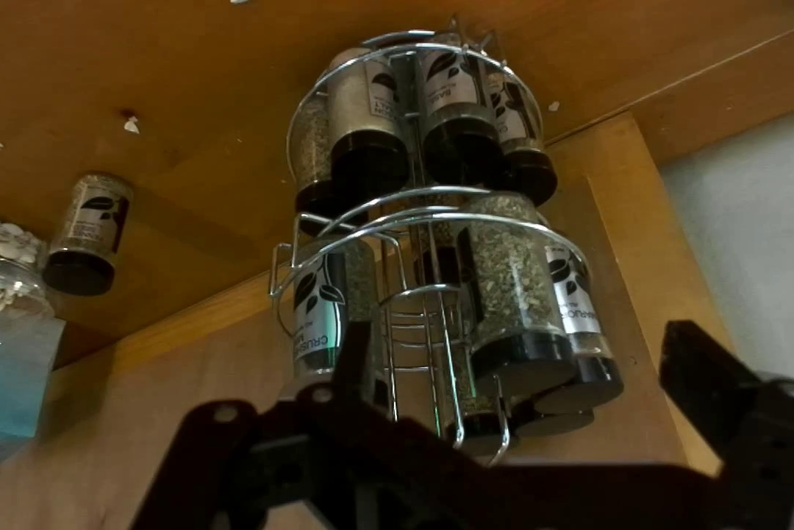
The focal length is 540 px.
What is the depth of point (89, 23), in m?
0.329
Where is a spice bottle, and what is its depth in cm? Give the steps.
Pixel: (79, 273)
Edges: (73, 294), (105, 173)
Size in pixels = sqrt((105 - 73)**2 + (294 - 173)**2) = 125 px
True size ~ 9.9 cm
Distance from the camera = focal length * true size / size in pixels = 540 * 9.9 / 125 = 42.8 cm
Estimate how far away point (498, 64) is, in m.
0.329
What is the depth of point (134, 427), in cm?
57.8
